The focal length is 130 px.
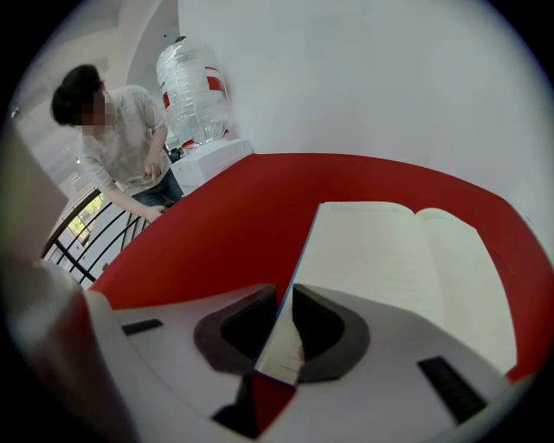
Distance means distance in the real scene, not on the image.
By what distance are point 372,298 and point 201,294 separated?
178mm

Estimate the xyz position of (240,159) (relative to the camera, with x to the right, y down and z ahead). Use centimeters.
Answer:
(-16.9, -25.5, 50.9)

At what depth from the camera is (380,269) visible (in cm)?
10.6

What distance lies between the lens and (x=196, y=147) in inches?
16.76

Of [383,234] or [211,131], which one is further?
[211,131]

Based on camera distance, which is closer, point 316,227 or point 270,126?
point 316,227

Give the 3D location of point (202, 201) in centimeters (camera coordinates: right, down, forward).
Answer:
(-19.2, -4.7, 29.2)

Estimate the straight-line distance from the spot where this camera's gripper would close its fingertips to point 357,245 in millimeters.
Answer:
100

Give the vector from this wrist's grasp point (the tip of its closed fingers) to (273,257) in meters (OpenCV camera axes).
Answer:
(-0.001, -0.011, 0.038)

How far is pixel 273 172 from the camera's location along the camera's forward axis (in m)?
0.342

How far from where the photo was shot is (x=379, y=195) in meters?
0.197

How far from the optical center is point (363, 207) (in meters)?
0.178

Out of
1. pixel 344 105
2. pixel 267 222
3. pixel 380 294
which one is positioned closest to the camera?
pixel 380 294

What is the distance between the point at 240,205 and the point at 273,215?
0.080 m

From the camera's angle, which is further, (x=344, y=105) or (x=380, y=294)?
(x=344, y=105)

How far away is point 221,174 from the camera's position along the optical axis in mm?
424

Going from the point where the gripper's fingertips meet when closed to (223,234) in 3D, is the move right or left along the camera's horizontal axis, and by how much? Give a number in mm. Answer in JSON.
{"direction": "left", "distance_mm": 78}

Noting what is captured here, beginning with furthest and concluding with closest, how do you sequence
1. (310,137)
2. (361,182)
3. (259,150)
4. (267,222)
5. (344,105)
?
(259,150)
(310,137)
(344,105)
(361,182)
(267,222)

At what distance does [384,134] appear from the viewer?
0.971ft

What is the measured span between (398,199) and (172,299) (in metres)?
0.368

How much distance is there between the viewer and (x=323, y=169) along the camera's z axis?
12.42 inches

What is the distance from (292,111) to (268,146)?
0.175m

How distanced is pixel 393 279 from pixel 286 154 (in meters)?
0.503

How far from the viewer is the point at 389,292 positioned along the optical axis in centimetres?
8.8

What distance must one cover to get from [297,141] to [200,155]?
35.4 centimetres

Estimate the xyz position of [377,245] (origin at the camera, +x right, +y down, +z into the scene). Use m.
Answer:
(0.109, 0.028, 0.126)
